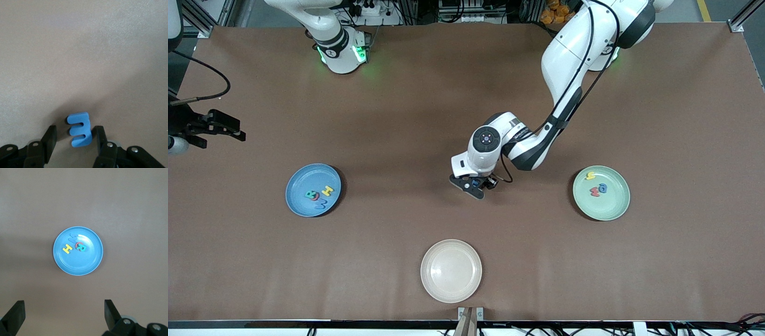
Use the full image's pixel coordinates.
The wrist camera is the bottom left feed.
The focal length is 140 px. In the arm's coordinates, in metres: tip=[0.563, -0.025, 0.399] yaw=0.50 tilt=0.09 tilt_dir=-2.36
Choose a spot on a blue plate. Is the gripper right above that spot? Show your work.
Blue plate: pixel (80, 264)
Going straight down, the gripper lands at: (78, 253)
Offset right in the image ≈ 0.007 m
Offset up in the image ≈ -0.046 m
Image right, in the arm's axes = (cos(yaw), sin(yaw)) = (cos(0.50), sin(0.50)) = (0.878, 0.479)
Image up, in the arm's axes = (-sin(yaw), cos(yaw)) = (-0.479, 0.878)
Move = offset right × image right + offset up × image up = 0.007 × (0.878, 0.479) + (-0.046) × (-0.479, 0.878) = (0.028, -0.037) m
Target = tip + move = (0.563, -0.025) + (0.028, -0.037) = (0.591, -0.062) m
Length of the move = √(0.028² + (-0.037)²) = 0.046 m
Lined up (within 0.02 m)? 0.046 ≥ 0.02, so no
